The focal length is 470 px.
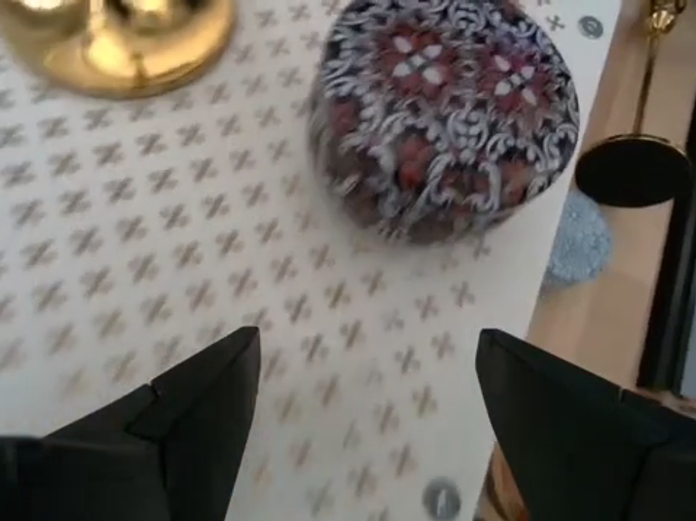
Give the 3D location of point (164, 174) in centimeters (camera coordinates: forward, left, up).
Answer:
(12.5, 5.0, 2.3)

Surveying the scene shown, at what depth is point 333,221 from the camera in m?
0.133

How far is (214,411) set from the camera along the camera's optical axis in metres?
0.074

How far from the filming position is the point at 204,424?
0.230 feet

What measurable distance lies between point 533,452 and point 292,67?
0.122 metres

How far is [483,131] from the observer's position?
10.3 centimetres

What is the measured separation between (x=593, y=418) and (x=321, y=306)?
71 mm

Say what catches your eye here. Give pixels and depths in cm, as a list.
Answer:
- gold candle stick holder [118,37]: 12.5 cm

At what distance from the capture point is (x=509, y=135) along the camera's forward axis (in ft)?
0.341

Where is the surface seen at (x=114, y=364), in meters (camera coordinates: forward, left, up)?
(0.109, 0.056, -0.025)

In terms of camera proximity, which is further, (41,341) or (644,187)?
(644,187)

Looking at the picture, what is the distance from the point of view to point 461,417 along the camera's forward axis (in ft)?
0.411

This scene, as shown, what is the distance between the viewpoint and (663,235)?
366mm

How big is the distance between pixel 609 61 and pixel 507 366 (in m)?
0.412

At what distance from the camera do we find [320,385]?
0.390 feet

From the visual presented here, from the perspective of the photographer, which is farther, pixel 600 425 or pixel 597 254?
pixel 597 254

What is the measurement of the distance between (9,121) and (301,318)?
93mm

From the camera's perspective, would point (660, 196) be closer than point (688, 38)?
Yes
